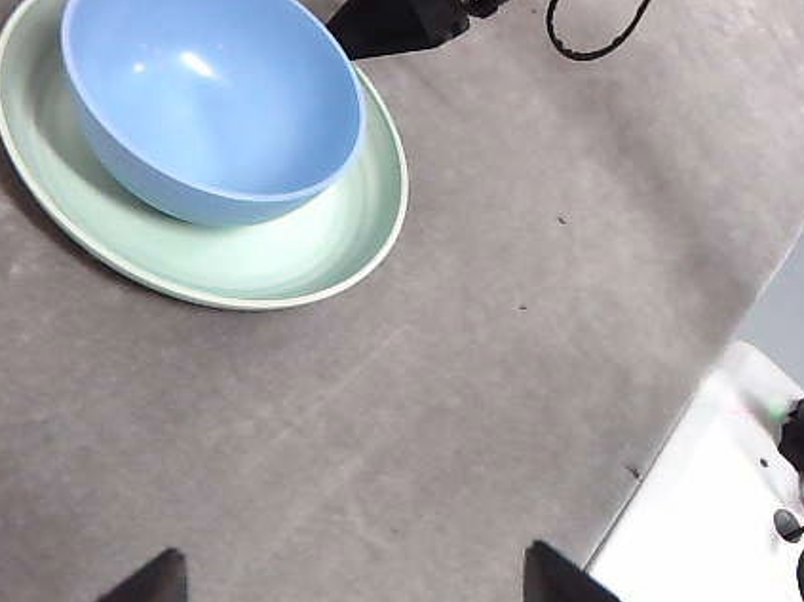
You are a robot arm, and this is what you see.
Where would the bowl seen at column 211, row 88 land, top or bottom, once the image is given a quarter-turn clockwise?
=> Top.
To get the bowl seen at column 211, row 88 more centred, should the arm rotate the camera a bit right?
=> No.
